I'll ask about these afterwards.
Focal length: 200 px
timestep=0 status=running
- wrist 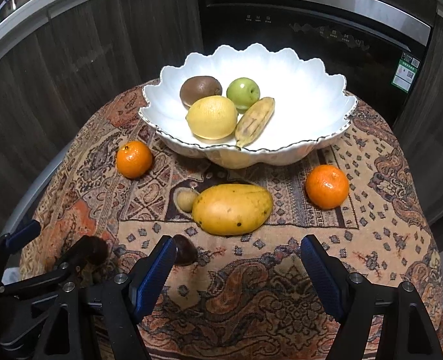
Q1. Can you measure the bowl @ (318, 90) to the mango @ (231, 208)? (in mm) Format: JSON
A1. {"result_mm": 233}

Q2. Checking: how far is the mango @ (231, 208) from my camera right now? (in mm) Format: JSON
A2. {"result_mm": 167}

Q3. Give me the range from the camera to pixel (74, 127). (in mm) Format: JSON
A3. {"result_mm": 395}

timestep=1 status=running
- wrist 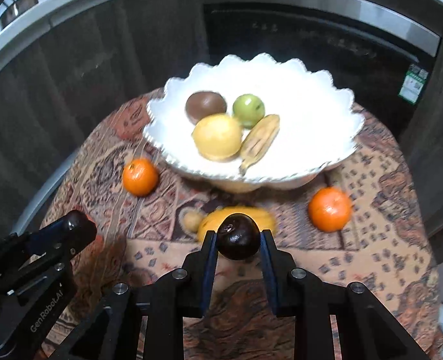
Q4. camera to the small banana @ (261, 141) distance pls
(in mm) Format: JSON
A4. {"result_mm": 235}

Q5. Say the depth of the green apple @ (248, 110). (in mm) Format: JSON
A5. {"result_mm": 257}

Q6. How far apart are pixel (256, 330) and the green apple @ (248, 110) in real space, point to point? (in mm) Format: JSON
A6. {"result_mm": 258}

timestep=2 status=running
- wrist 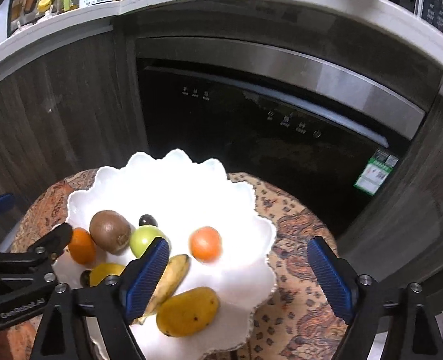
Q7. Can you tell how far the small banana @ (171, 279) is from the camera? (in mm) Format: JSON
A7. {"result_mm": 201}

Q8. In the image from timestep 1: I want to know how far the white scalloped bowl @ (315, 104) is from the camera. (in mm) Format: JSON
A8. {"result_mm": 272}

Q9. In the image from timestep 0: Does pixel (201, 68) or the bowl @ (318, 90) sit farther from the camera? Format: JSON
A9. {"result": "pixel (201, 68)"}

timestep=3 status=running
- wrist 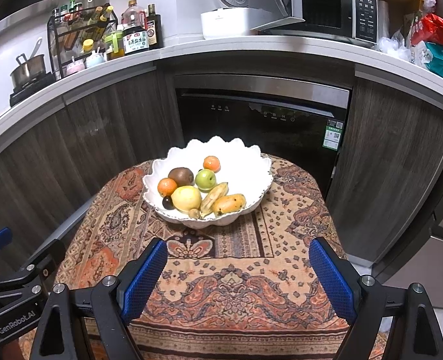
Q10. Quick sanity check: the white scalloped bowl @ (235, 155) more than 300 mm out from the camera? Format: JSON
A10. {"result": true}

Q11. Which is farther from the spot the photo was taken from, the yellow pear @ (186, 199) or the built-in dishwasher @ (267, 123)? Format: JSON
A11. {"result": "built-in dishwasher"}

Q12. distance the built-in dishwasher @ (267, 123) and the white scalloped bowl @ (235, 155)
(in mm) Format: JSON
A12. {"result_mm": 158}

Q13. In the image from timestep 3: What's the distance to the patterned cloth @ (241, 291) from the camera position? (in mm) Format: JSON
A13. {"result_mm": 279}

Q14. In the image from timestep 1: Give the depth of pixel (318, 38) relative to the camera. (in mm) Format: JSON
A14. {"result_mm": 314}

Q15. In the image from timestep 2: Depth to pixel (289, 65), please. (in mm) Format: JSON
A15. {"result_mm": 243}

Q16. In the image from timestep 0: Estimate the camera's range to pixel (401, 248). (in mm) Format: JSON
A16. {"result_mm": 141}

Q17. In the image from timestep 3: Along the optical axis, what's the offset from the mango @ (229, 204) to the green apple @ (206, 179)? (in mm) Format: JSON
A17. {"result_mm": 72}

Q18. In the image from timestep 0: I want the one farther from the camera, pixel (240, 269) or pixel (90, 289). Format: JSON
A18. {"result": "pixel (240, 269)"}

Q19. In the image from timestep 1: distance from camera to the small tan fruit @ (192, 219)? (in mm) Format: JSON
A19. {"result_mm": 200}

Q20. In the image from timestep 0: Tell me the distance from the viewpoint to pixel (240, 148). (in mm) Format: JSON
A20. {"result_mm": 156}

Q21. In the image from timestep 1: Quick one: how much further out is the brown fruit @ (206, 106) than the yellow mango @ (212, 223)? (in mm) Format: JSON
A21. {"result_mm": 88}

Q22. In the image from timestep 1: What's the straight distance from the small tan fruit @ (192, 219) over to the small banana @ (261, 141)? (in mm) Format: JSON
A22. {"result_mm": 122}

